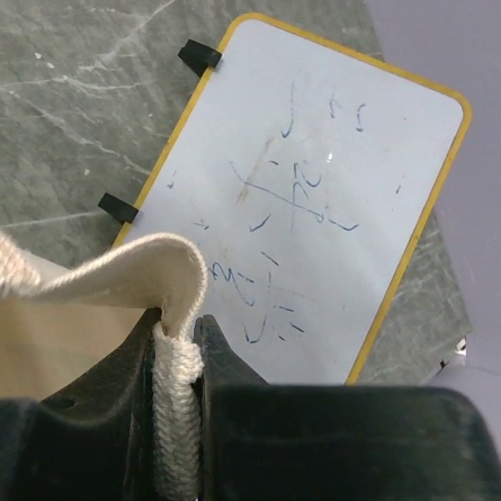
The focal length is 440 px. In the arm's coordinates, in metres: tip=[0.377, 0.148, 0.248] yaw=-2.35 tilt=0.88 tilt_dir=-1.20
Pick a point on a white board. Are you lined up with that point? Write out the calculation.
White board: pixel (307, 157)
Where the gripper would land, going straight down: (69, 259)
Error right in the picture ≈ 0.172 m
Error up in the picture ≈ 0.084 m
Picture right, in the arm's axes = (cos(yaw), sin(yaw)) = (cos(-2.35), sin(-2.35)) = (-0.703, -0.711)
Picture up, in the arm's axes = (-sin(yaw), cos(yaw)) = (0.711, -0.703)
Move = error right · picture right + error up · picture up = 0.172 · (-0.703, -0.711) + 0.084 · (0.711, -0.703) = (-0.061, -0.181) m
Target = tip + move = (0.377, 0.148) + (-0.061, -0.181) = (0.316, -0.033) m
Distance to move = √((-0.061)² + (-0.181)²) = 0.191 m
Lined up (within 0.02 m)? 0.191 ≥ 0.02, so no
